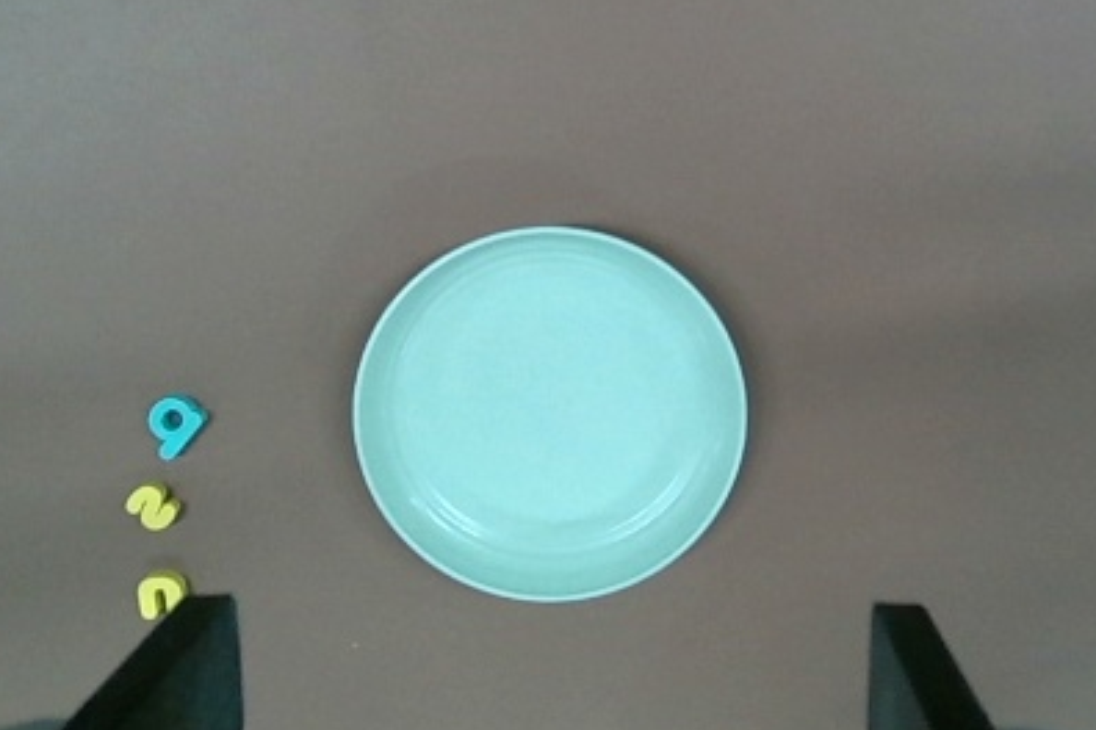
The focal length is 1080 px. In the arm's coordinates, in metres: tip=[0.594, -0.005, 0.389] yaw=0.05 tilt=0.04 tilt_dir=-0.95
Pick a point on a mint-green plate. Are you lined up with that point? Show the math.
Mint-green plate: pixel (552, 382)
Where the gripper would land: (590, 248)
Offset right in the image ≈ -0.022 m
Offset up in the image ≈ -0.073 m
Image right, in the arm's axes = (cos(yaw), sin(yaw)) = (cos(0.05), sin(0.05)) = (0.999, 0.050)
Image up, in the arm's axes = (-sin(yaw), cos(yaw)) = (-0.050, 0.999)
Move = offset right × image right + offset up × image up = -0.022 × (0.999, 0.050) + (-0.073) × (-0.050, 0.999) = (-0.018, -0.074) m
New position = tip + move = (0.594, -0.005) + (-0.018, -0.074) = (0.576, -0.079) m
Length of the move = √((-0.018)² + (-0.074)²) = 0.076 m
Lined up (within 0.02 m)? 0.076 ≥ 0.02, so no
